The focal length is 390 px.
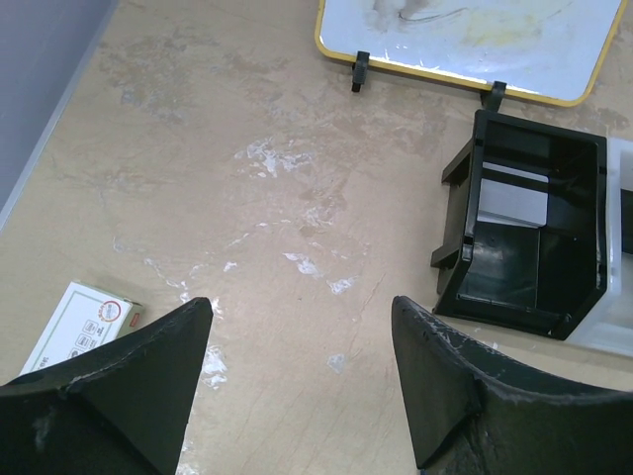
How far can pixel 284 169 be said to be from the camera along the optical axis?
395 mm

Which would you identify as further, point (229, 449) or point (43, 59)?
point (43, 59)

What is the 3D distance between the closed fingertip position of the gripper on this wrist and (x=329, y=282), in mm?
221

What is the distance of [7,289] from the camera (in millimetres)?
348

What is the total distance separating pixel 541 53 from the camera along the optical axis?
1.289 feet

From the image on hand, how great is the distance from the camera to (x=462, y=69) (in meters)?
0.399

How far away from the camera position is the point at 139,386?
0.286ft

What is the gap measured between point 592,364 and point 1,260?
1.858 feet

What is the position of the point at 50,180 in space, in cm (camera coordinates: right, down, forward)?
(-26.8, -6.0, 37.7)

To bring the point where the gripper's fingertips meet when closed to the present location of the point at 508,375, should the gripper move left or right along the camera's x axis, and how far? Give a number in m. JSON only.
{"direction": "right", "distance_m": 0.045}

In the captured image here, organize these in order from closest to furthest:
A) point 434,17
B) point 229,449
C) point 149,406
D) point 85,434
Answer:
point 85,434, point 149,406, point 229,449, point 434,17

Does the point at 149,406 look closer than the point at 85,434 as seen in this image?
No

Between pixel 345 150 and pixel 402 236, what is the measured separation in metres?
0.107

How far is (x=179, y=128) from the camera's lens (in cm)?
40.0

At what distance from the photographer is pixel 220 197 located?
383 millimetres

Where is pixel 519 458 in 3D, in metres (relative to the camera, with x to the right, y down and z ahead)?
(0.031, 0.034, 0.059)

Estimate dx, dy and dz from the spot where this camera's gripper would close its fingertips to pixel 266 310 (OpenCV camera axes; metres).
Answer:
(-0.043, 0.039, 0.209)

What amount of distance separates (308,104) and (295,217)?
0.129 meters

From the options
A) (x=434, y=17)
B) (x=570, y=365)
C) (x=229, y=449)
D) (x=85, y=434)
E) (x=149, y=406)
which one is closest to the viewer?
(x=85, y=434)

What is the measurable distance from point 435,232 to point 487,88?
165 millimetres

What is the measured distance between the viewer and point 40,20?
0.385 metres

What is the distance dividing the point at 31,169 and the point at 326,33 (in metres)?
0.331

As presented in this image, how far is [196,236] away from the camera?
371mm

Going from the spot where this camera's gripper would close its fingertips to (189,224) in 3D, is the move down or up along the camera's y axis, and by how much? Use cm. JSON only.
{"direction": "up", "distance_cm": 4.1}

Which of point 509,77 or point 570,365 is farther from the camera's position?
point 509,77

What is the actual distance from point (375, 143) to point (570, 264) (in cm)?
21.7

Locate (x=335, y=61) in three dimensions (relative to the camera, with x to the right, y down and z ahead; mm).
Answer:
(16, -202, 432)
